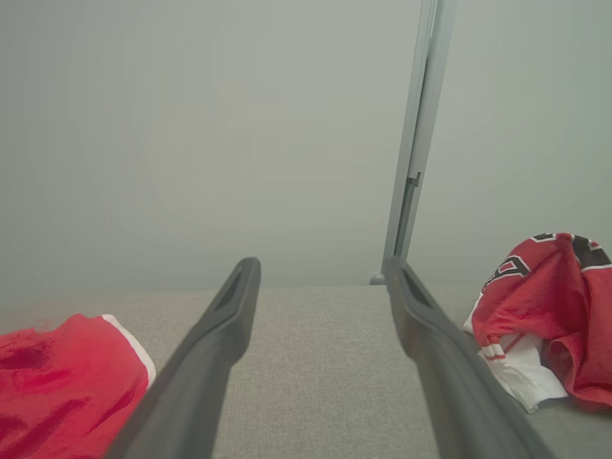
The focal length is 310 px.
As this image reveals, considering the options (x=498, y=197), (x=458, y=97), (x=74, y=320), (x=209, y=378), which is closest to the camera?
(x=209, y=378)

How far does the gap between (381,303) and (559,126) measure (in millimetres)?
684

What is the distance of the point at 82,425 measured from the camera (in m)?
0.197

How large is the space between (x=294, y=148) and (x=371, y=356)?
458 millimetres

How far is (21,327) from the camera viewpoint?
1.172 feet

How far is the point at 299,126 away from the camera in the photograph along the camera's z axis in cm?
63.5

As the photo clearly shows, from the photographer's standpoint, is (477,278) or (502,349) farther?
(477,278)

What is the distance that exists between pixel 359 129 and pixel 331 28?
0.189 m

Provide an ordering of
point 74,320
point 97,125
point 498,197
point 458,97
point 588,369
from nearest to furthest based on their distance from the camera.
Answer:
point 588,369
point 74,320
point 97,125
point 458,97
point 498,197

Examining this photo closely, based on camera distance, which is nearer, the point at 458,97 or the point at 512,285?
the point at 512,285

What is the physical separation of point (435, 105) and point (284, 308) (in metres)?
0.551

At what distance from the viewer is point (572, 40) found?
2.114 ft

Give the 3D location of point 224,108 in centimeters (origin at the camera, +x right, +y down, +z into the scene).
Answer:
(-15.2, -22.5, 60.5)

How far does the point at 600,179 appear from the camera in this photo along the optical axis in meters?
0.770

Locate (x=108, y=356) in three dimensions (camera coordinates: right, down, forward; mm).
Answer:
(-181, 116, 289)

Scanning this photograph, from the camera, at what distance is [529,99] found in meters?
0.681

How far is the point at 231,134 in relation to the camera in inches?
24.46

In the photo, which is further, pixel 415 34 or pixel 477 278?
pixel 477 278

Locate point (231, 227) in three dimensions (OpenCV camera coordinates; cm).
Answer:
(-15.8, -0.4, 68.1)

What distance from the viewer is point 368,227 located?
2.403ft

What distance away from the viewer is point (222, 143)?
2.049 ft

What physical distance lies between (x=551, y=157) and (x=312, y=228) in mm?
621

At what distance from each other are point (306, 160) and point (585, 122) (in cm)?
69.5
